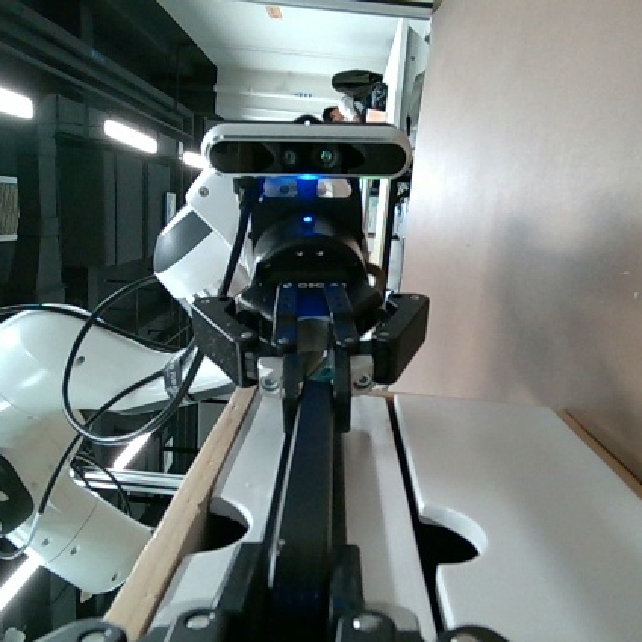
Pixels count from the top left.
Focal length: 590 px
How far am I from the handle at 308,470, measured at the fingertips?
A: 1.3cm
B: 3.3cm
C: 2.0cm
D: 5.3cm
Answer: B
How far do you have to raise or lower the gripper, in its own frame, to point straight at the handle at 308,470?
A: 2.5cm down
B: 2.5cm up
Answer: B
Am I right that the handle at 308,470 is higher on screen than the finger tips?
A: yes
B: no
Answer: A
